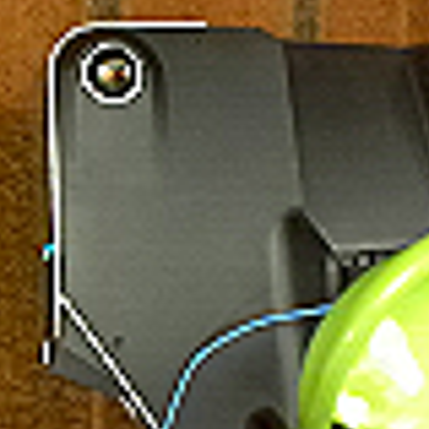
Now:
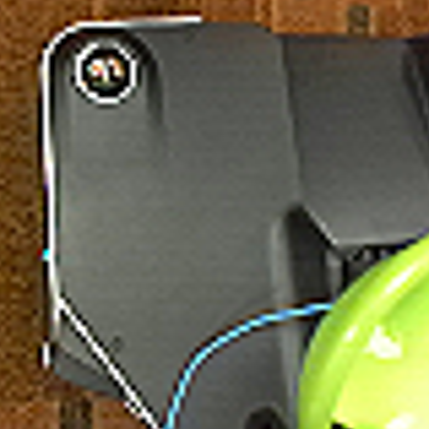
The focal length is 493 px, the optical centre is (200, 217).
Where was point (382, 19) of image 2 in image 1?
hidden
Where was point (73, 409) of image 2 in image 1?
out of view
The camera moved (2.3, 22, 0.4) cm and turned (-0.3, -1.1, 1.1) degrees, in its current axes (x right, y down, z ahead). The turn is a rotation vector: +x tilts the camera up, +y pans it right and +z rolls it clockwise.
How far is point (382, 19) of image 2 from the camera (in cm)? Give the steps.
In image 1: hidden, so can't triangulate
Depth ≈ 84.6 cm
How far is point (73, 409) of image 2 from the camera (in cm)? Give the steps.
In image 1: out of view, so can't triangulate
Depth ≈ 70.0 cm
